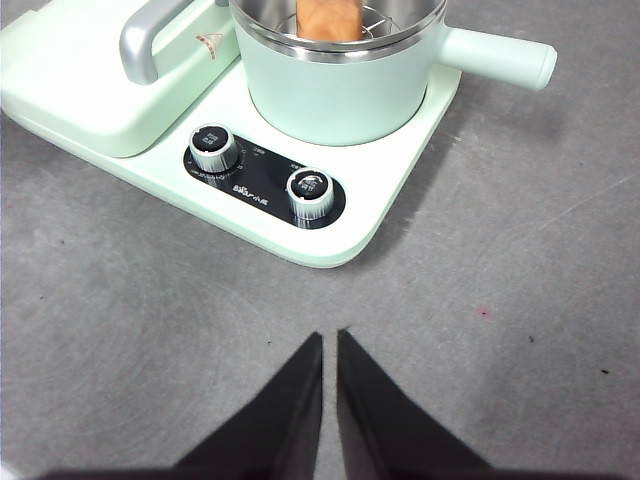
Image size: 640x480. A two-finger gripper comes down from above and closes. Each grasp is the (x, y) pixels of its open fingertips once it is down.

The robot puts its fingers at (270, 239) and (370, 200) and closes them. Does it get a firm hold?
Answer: No

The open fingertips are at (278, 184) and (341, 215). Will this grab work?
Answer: Yes

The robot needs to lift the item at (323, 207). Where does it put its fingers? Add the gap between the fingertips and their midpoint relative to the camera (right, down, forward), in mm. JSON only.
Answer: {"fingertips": [[274, 200], [349, 196]], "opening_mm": 55, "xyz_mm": [-12, -30, 329]}

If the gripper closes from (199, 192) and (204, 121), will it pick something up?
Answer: Yes

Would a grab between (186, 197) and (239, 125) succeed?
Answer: No

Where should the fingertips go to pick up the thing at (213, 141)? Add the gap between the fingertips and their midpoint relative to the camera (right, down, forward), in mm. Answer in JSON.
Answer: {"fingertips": [[165, 153], [263, 166]], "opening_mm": 77, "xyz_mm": [-87, -60, 345]}

